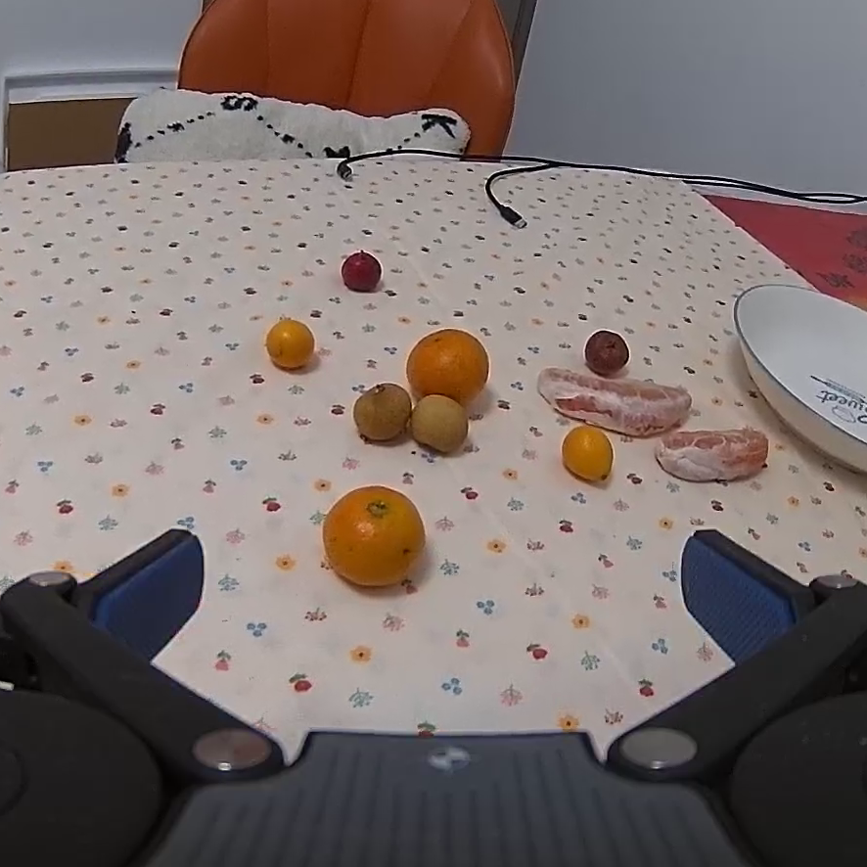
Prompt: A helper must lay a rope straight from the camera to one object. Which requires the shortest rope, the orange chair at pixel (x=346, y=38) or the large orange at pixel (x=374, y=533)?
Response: the large orange

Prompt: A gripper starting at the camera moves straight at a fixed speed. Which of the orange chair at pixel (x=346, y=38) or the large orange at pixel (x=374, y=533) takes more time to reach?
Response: the orange chair

